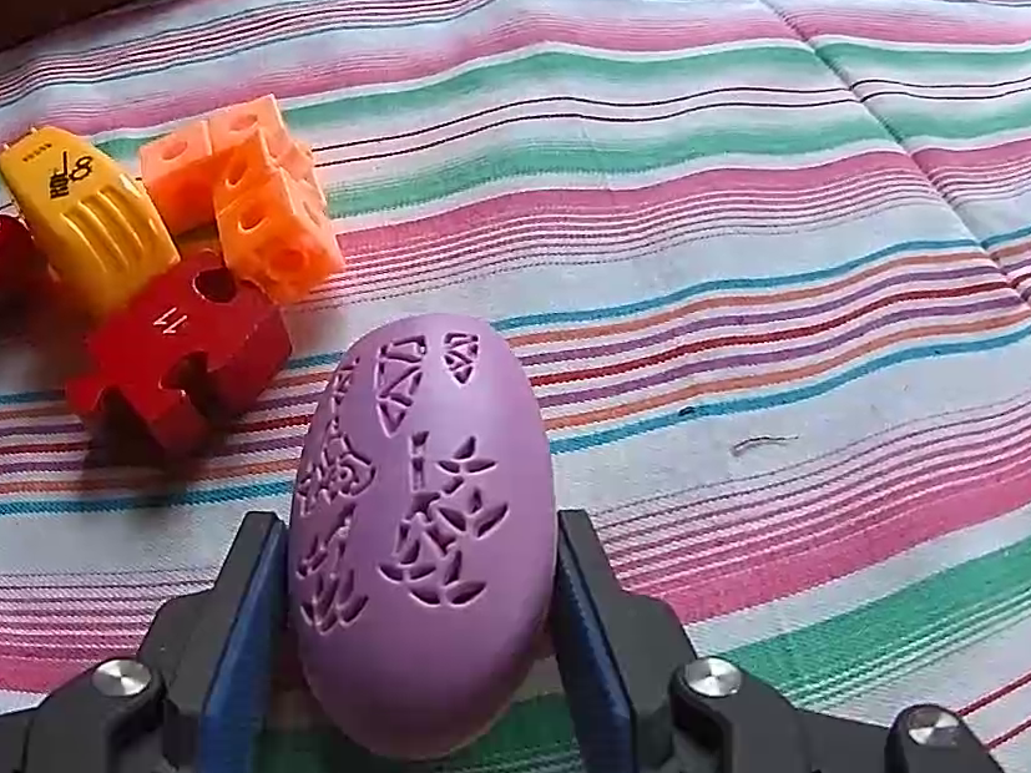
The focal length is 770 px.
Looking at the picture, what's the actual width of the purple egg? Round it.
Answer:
4 cm
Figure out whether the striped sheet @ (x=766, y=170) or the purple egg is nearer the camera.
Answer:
the purple egg
